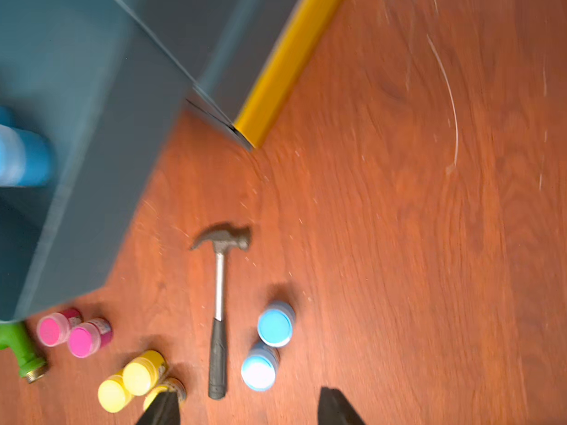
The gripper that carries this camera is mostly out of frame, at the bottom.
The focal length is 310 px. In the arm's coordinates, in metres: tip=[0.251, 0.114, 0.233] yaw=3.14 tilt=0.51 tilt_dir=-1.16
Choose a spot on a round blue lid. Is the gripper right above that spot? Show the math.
Round blue lid: pixel (258, 370)
Where the gripper would land: (300, 289)
Gap right in the image ≈ -0.037 m
Gap up in the image ≈ -0.068 m
Image right, in the arm's axes = (cos(yaw), sin(yaw)) = (cos(3.14), sin(3.14)) = (-1.000, 0.002)
Image up, in the arm's axes = (-sin(yaw), cos(yaw)) = (-0.002, -1.000)
Move = gap right × image right + gap up × image up = -0.037 × (-1.000, 0.002) + (-0.068) × (-0.002, -1.000) = (0.037, 0.068) m
Target = tip + move = (0.251, 0.114) + (0.037, 0.068) = (0.288, 0.182) m
Distance to move = √(0.037² + 0.068²) = 0.077 m
Lined up (within 0.02 m)? 0.077 ≥ 0.02, so no
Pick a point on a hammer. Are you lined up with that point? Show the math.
Hammer: pixel (227, 238)
Where the gripper would land: (300, 289)
Gap right in the image ≈ -0.072 m
Gap up in the image ≈ 0.048 m
Image right, in the arm's axes = (cos(yaw), sin(yaw)) = (cos(3.14), sin(3.14)) = (-1.000, 0.002)
Image up, in the arm's axes = (-sin(yaw), cos(yaw)) = (-0.002, -1.000)
Move = gap right × image right + gap up × image up = -0.072 × (-1.000, 0.002) + 0.048 × (-0.002, -1.000) = (0.072, -0.048) m
Target = tip + move = (0.251, 0.114) + (0.072, -0.048) = (0.323, 0.066) m
Distance to move = √(0.072² + (-0.048)²) = 0.087 m
Lined up (within 0.02 m)? 0.087 ≥ 0.02, so no
